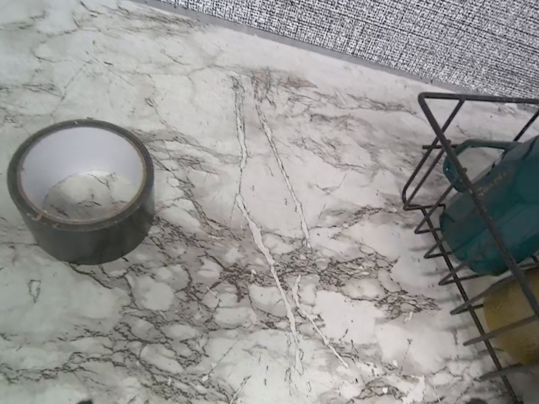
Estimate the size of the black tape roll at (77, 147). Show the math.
Physical size ≈ 10.1 cm
Opposite edges: (80, 119), (80, 263)
Size in the image = 263 − 119 = 144 px
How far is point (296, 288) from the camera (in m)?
0.32
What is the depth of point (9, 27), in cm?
37.0
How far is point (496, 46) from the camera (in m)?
0.54
